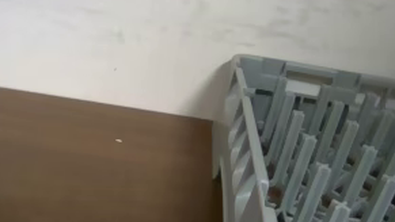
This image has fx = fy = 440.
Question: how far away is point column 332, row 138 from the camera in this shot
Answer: Looking through the camera, point column 332, row 138 is about 21.7 inches away.

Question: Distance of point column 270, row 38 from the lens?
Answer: The distance between the lens and point column 270, row 38 is 23.2 inches.

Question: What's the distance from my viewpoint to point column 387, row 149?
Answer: The camera is separated from point column 387, row 149 by 22.2 inches.

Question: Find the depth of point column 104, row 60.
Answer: Point column 104, row 60 is at a depth of 23.4 inches.

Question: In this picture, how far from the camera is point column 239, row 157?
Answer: Point column 239, row 157 appears at a camera distance of 14.1 inches.

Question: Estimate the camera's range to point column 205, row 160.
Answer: The image puts point column 205, row 160 at a depth of 20.5 inches.

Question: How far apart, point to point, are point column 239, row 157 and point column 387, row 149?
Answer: Between point column 239, row 157 and point column 387, row 149, the distance is 11.2 inches.

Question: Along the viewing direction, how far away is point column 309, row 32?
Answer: From where the picture was taken, point column 309, row 32 is about 23.1 inches away.

